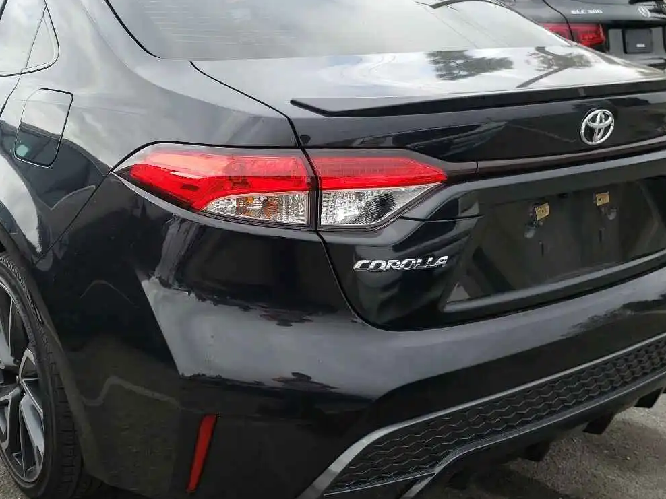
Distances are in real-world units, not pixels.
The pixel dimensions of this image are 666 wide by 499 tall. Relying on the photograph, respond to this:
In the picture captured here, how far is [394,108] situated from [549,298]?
1.97 feet

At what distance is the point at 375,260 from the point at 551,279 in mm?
507

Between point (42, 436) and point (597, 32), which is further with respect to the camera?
point (597, 32)

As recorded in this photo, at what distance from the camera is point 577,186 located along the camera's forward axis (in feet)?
6.78

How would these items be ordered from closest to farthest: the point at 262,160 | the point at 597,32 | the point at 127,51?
the point at 262,160 < the point at 127,51 < the point at 597,32

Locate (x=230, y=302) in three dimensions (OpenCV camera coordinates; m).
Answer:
(-0.21, 0.11, 1.79)

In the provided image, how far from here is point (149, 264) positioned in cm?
184

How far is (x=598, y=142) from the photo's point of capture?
2.08 metres

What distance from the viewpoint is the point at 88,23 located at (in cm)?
225

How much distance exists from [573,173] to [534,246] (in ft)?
0.62

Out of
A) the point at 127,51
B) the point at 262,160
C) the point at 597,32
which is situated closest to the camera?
the point at 262,160

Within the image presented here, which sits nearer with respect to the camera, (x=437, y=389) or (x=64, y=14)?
(x=437, y=389)

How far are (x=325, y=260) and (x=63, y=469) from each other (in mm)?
1032

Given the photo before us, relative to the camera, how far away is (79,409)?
2097 mm

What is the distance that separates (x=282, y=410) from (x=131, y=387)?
363mm

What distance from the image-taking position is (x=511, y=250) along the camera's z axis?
1985mm

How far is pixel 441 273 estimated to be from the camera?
187cm

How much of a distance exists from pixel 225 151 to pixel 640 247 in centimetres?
114

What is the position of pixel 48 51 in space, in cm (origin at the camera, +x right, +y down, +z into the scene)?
(-78, -54, 235)

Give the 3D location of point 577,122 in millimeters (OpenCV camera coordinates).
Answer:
(544, -285, 2020)

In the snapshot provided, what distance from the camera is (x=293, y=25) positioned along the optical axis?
241 cm

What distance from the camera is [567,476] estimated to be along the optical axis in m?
2.81
